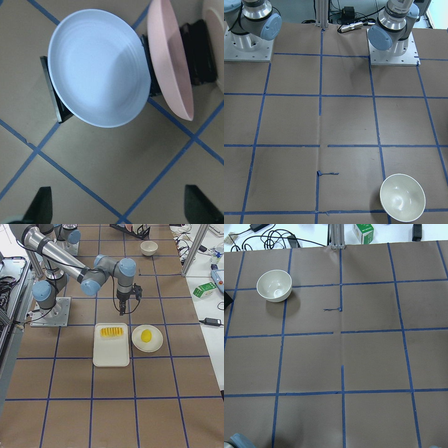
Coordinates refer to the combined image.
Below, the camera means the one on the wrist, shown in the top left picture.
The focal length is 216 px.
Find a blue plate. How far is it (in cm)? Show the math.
Location: (98, 70)
Opposite edges: (80, 10), (112, 127)
Apparent span = sqrt((112 - 80)^2 + (127 - 10)^2) = 121 px
Real span: about 20.0 cm
Depth = focal length * real span / apparent span = 216 * 20.0 / 121 = 35.7 cm
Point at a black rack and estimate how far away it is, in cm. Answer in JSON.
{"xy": [52, 98], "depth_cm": 37.7}
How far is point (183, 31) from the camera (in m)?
0.403
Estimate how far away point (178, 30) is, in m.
0.389
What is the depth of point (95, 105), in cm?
39.2
